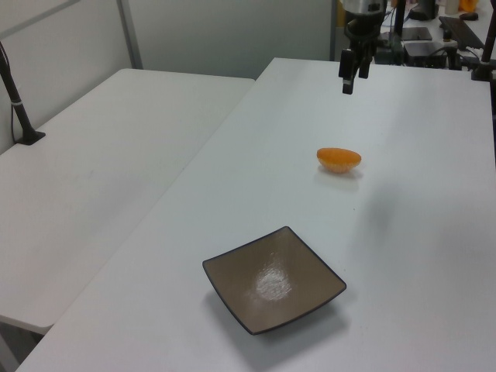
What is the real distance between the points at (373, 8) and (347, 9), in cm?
5.2
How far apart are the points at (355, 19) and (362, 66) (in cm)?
15.0
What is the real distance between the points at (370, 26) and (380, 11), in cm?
3.4
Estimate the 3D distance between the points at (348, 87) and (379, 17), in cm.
15.2
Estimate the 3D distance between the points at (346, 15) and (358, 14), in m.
0.028
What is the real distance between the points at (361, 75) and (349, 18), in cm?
17.0
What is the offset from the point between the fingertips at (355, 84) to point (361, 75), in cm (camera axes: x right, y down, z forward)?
2.1, -2.7, 2.7
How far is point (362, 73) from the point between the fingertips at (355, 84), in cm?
4.5
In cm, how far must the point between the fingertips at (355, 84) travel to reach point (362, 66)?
5.1
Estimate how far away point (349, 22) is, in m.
0.965
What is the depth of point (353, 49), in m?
0.981
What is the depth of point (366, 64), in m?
1.075
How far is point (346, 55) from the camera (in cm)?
96.8
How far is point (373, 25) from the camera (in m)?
0.953
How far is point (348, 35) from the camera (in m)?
0.980
